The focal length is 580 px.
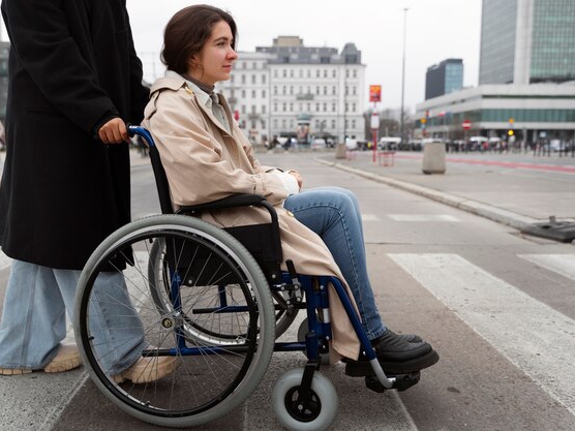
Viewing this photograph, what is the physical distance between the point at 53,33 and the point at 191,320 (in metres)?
1.31

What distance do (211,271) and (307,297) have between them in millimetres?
380

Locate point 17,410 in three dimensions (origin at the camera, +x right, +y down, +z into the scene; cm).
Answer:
(-113, 81, 240)

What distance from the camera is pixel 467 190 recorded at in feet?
42.9

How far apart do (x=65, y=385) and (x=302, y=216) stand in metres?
1.35

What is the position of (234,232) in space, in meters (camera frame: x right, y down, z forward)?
(-0.20, 0.06, 2.18)

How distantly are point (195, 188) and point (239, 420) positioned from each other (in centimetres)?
97

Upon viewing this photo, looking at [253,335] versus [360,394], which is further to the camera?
[360,394]

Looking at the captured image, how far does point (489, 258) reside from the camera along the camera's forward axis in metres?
5.88

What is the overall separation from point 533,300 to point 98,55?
3430 mm

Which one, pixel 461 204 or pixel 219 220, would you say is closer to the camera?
pixel 219 220

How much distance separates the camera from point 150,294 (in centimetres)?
268

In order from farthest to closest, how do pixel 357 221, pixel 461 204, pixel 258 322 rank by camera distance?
pixel 461 204, pixel 357 221, pixel 258 322

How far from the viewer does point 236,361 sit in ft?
7.42

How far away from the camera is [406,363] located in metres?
2.32

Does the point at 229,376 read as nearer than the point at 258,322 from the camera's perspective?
No

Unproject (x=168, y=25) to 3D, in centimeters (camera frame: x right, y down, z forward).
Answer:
(-50, -79, 241)

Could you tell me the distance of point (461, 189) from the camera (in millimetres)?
13370

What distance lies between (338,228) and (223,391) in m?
0.79

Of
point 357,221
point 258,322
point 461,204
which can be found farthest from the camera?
point 461,204

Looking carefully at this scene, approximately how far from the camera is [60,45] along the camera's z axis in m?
2.34

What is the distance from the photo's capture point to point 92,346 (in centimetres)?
228

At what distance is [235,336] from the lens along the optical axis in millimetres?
2689
